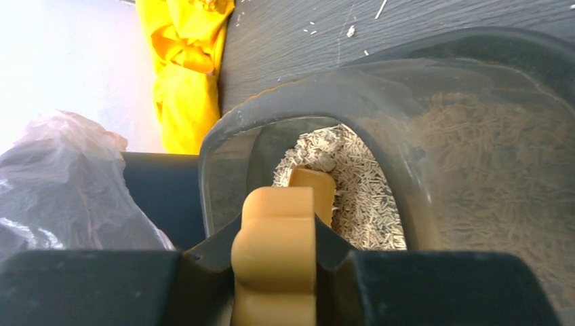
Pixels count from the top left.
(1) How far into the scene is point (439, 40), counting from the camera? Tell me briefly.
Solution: From the lens, point (439, 40) is about 172 millimetres away.
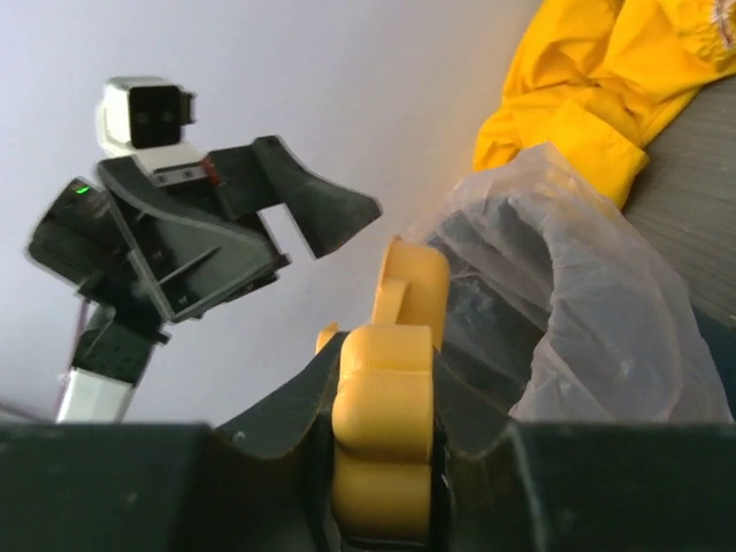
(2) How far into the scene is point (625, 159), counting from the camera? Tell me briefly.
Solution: From the lens, point (625, 159) is about 554 millimetres away.
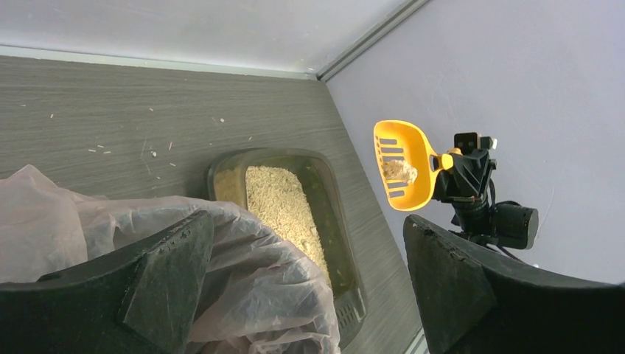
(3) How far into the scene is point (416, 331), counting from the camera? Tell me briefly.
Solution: From the lens, point (416, 331) is about 777 millimetres away.
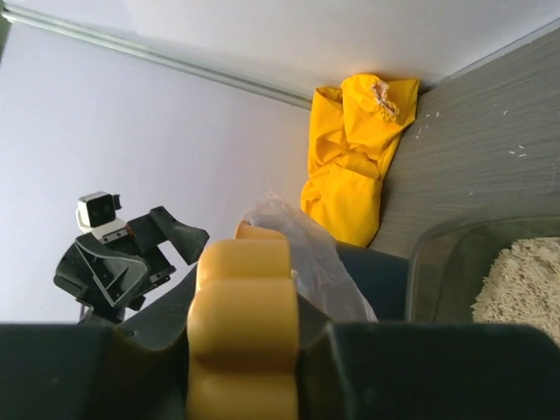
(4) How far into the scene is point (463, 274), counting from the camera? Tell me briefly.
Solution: From the lens, point (463, 274) is about 389 millimetres away.
